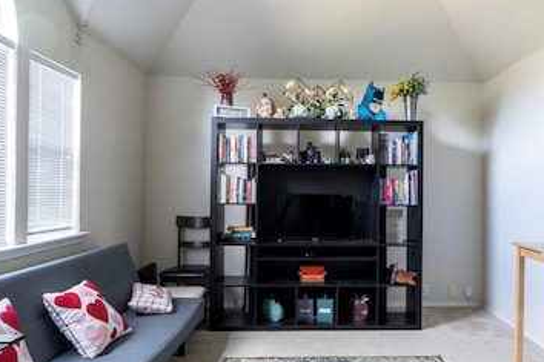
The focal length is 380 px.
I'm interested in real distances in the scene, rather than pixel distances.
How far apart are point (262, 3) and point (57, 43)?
166 centimetres

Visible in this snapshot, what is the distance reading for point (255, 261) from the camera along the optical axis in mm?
3496

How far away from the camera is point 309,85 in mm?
4075

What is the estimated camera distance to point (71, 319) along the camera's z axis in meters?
2.22

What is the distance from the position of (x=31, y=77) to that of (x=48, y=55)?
0.60 feet

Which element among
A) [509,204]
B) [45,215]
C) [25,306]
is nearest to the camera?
[25,306]

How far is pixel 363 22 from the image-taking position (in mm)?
3518

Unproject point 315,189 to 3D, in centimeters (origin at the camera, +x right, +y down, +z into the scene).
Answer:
(48, 9, 384)

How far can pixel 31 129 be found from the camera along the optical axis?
8.72ft

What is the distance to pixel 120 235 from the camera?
12.1 ft

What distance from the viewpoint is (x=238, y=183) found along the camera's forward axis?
3.52 m

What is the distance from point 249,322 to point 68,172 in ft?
6.32

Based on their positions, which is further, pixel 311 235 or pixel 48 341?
pixel 311 235

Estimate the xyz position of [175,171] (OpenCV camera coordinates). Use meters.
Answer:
(-0.97, -0.10, 4.20)

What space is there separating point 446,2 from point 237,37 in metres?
1.97

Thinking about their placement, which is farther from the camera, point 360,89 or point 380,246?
point 360,89

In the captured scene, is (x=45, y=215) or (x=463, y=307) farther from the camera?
(x=463, y=307)

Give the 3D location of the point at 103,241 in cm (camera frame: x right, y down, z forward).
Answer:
(-137, 52, 341)

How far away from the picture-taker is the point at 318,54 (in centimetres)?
384

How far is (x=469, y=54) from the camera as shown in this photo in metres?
3.62

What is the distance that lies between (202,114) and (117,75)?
0.86 m

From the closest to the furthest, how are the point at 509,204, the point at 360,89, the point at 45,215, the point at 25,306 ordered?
the point at 25,306 < the point at 45,215 < the point at 509,204 < the point at 360,89

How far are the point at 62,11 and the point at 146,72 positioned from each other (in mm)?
1337
